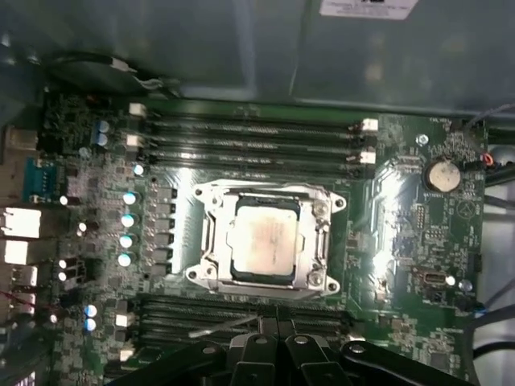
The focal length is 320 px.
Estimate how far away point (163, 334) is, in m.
0.216
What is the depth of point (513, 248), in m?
0.225
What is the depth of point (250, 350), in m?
0.105
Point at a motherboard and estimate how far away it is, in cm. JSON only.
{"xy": [217, 212], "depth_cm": 21.6}
